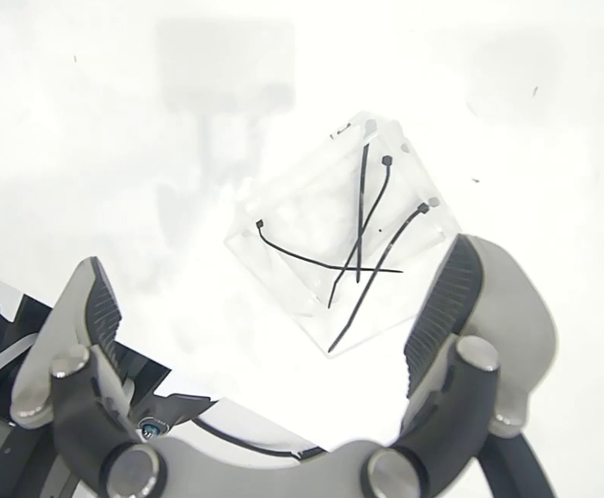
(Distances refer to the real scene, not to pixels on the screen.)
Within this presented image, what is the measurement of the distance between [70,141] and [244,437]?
1351 mm

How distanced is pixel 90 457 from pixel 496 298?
96mm

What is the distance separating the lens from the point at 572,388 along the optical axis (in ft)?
0.87

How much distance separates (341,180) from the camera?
0.620 feet

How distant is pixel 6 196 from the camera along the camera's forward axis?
0.609 ft

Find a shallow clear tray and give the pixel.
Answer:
(316, 194)

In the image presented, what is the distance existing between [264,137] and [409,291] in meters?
0.13

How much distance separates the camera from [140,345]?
24.1cm

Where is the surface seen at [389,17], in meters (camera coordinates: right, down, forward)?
(0.039, -0.105, 0.155)

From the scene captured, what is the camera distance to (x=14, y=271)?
0.21 meters

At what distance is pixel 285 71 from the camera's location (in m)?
0.16

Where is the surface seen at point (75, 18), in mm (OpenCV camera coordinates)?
(-108, -110, 147)

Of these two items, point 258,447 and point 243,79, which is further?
point 258,447

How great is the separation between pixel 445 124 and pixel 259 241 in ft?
0.38

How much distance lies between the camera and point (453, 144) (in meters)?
0.18

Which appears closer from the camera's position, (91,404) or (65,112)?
(91,404)

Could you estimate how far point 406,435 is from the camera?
0.07 metres

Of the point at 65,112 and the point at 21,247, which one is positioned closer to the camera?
the point at 65,112
